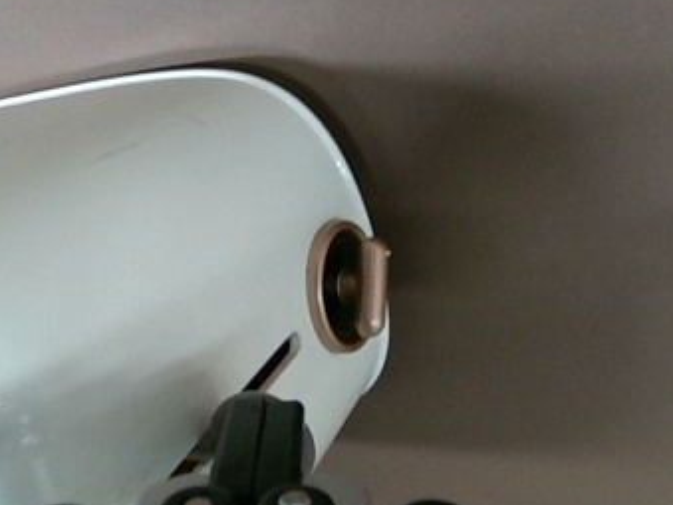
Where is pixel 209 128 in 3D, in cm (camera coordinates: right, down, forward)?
(-3.6, -3.5, 21.3)

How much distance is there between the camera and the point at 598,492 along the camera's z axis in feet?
0.93

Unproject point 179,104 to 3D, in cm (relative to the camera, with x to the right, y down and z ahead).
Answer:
(-4.6, -4.4, 22.3)

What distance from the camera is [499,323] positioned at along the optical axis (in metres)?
0.27

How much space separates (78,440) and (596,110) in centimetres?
16.2

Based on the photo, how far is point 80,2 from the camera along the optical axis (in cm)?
27.6

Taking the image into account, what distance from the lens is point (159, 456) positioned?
15.7 centimetres

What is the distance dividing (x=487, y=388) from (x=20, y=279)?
0.18 metres

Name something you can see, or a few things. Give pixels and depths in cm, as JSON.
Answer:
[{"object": "toaster button", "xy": [352, 285], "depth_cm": 23.0}]

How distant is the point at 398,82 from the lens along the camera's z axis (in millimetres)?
240

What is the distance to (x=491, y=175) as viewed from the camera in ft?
0.80

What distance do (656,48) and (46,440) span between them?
0.18m

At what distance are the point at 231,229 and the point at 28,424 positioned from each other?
0.07m

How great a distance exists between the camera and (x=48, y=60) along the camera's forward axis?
0.970ft

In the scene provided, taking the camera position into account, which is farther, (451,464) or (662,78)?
(451,464)

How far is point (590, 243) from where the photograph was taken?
0.785ft

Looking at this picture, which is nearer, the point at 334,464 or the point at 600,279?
the point at 600,279

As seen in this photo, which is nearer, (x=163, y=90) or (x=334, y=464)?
(x=163, y=90)
